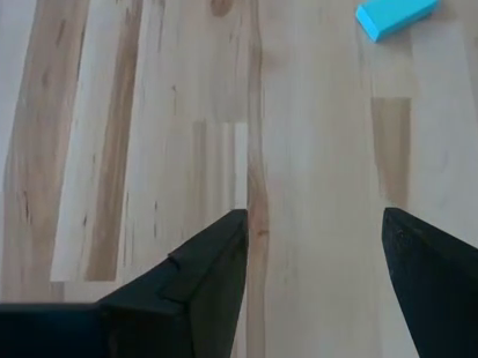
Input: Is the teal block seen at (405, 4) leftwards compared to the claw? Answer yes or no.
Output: No.
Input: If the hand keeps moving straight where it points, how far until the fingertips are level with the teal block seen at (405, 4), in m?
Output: About 0.228 m.
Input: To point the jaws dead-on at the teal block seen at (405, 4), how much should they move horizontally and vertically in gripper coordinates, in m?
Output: Right by 0.085 m, up by 0.073 m.
